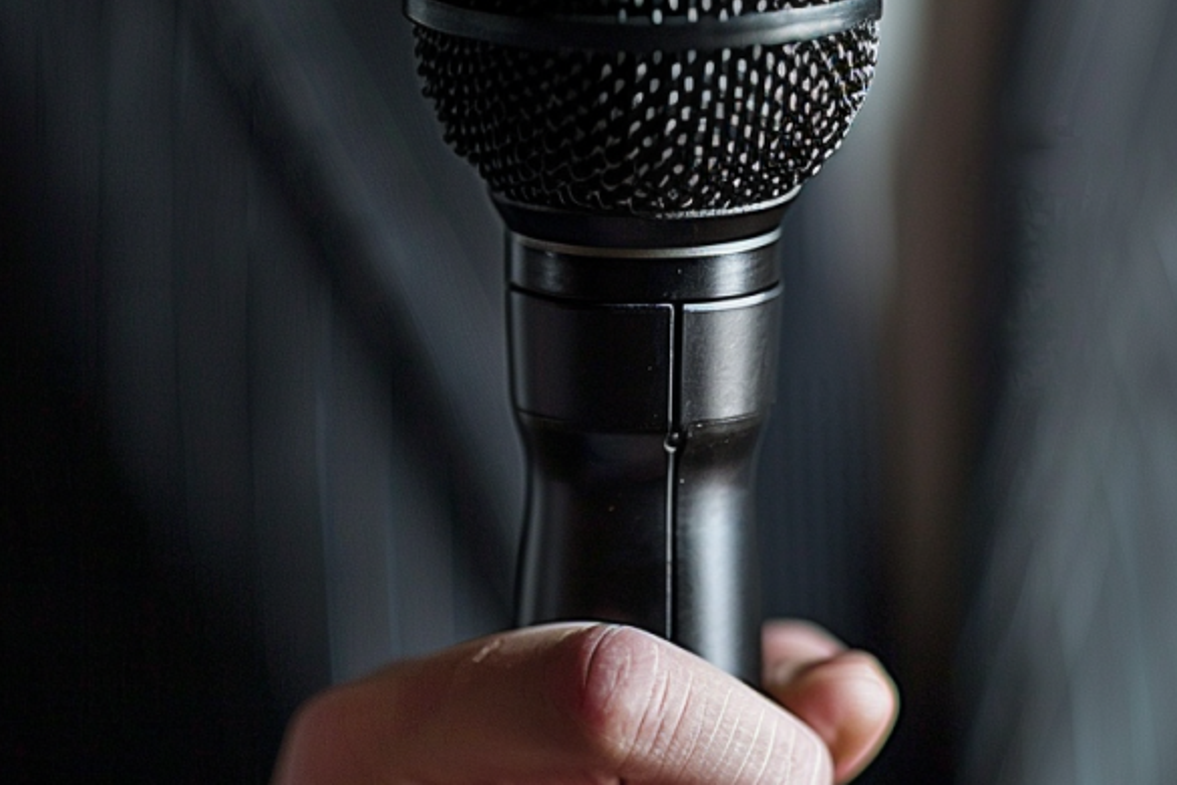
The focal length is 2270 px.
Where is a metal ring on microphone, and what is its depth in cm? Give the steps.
Position in the image: (644, 29)
Opposite edges: (411, 21), (878, 17)
Size in pixels = √((878 - 411)² + (21 - 17)²) = 467 px
Physical size ≈ 4.9 cm
Depth = focal length × physical size / size in pixels = 2270 × 4.9 / 467 = 23.8 cm
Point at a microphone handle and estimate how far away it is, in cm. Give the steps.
Position in the image: (642, 435)
Opposite edges: (634, 250), (654, 633)
Size in pixels = √((654 - 634)² + (633 - 250)²) = 384 px
Physical size ≈ 4.4 cm
Depth = focal length × physical size / size in pixels = 2270 × 4.4 / 384 = 26.0 cm
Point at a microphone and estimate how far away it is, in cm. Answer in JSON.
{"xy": [646, 121], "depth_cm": 24.1}
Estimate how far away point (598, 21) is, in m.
0.23
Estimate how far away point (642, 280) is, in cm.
25.5
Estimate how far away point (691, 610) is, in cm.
26.8
